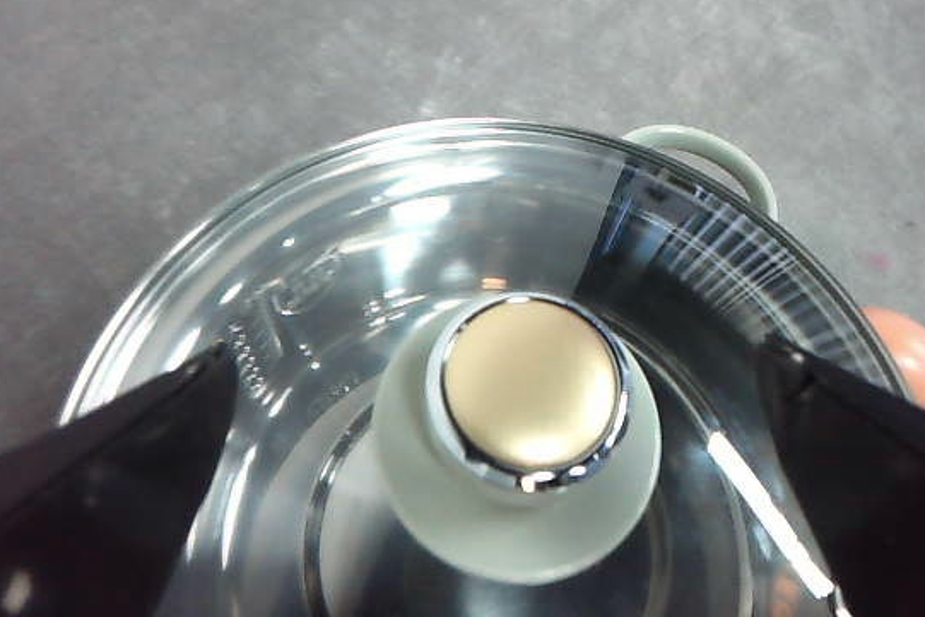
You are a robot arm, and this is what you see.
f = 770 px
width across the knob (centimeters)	6.9
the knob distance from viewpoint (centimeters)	16.8
